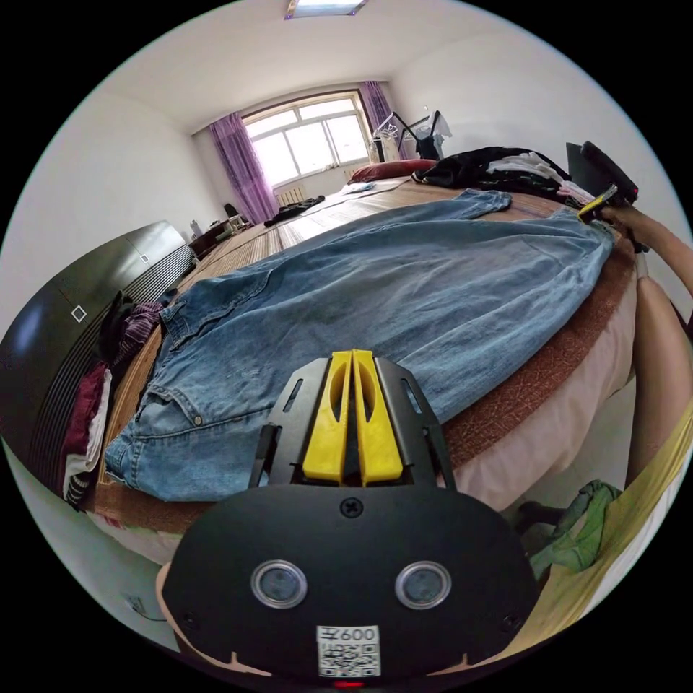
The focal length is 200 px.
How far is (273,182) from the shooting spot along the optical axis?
3.055m

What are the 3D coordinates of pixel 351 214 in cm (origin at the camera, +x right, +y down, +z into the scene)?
(0.6, -52.5, 66.2)

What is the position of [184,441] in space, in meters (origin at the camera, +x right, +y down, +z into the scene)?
(-0.177, 0.093, 0.163)

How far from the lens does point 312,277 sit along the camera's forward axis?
1.008 feet

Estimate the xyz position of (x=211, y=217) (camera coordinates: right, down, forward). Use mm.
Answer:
(-2248, -2216, 2422)

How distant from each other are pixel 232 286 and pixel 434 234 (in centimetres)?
40.6

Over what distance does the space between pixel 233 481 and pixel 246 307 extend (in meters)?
0.285

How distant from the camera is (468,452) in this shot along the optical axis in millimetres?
122

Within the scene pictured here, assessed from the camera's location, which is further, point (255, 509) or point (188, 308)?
point (188, 308)

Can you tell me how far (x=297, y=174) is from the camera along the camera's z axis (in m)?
3.090

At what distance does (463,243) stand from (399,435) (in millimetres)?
361

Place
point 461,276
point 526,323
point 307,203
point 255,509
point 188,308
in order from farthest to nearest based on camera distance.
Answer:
point 307,203, point 188,308, point 461,276, point 526,323, point 255,509

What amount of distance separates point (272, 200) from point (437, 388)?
14.869 feet

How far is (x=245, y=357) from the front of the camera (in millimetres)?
229

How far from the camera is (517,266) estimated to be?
0.225m

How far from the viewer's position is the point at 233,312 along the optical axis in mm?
336

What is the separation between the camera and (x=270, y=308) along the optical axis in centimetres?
27.2

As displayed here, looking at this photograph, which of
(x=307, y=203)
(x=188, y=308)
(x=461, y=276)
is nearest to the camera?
(x=461, y=276)

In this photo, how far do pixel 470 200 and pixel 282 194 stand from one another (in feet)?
13.857

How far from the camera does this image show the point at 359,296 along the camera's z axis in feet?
0.818

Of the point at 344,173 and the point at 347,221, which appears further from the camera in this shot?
the point at 344,173

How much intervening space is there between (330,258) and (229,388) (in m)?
0.257

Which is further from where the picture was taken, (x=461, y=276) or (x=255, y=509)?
(x=461, y=276)
